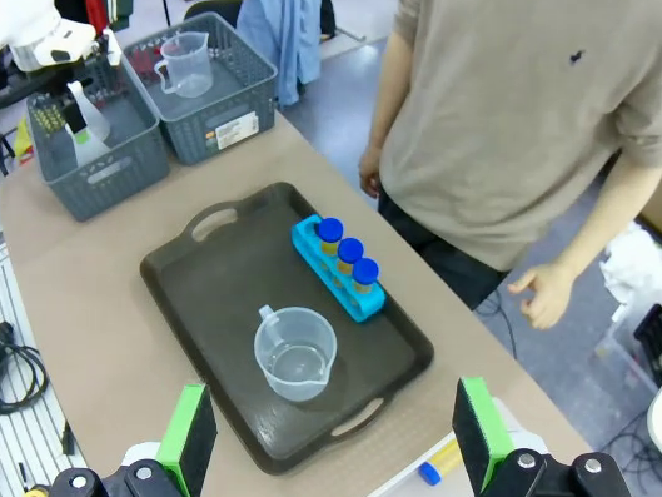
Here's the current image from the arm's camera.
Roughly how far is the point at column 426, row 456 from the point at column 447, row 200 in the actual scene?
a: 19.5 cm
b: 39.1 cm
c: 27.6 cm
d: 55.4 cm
b
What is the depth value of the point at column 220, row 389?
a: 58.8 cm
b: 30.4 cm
a
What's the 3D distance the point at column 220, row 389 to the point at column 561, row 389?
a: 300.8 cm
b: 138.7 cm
b
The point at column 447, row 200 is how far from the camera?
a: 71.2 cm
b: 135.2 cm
a
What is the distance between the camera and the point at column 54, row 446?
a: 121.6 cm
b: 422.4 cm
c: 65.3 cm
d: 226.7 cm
c
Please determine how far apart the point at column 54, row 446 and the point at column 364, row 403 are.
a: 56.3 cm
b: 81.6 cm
a
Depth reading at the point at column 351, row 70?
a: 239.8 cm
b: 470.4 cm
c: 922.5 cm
a
